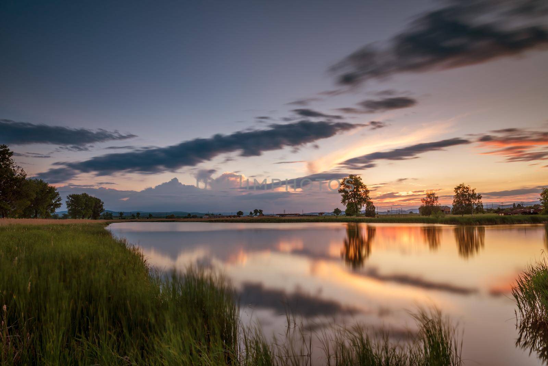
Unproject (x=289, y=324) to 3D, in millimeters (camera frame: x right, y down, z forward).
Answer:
(393, 3647, 7207)

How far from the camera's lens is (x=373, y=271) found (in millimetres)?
15961

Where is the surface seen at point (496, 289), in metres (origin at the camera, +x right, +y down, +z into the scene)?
(9.73, 4.63, 12.20)

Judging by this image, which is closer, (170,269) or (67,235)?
(170,269)

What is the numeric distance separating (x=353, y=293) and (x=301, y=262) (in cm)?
697

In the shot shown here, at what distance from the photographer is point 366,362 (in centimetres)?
405

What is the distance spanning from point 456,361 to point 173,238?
3574 centimetres

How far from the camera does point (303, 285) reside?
12586 mm

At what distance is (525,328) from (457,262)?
1268 centimetres

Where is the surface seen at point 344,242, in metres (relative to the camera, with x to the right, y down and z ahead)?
(7.66, 6.47, 30.39)

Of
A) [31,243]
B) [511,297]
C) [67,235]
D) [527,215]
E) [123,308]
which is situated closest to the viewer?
[123,308]

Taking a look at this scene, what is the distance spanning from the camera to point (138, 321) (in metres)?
4.96

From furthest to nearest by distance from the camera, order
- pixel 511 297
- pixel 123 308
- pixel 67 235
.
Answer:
pixel 67 235
pixel 511 297
pixel 123 308

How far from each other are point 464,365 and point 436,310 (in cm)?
231

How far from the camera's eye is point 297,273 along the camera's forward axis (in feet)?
49.6

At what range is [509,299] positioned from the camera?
1070cm

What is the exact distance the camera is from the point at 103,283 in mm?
6305

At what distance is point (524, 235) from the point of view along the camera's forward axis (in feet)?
111

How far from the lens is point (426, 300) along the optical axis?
35.0 feet

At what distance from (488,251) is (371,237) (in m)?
14.2

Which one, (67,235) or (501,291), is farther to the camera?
(67,235)

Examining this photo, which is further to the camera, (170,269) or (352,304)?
(170,269)

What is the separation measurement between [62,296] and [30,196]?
69.0 meters
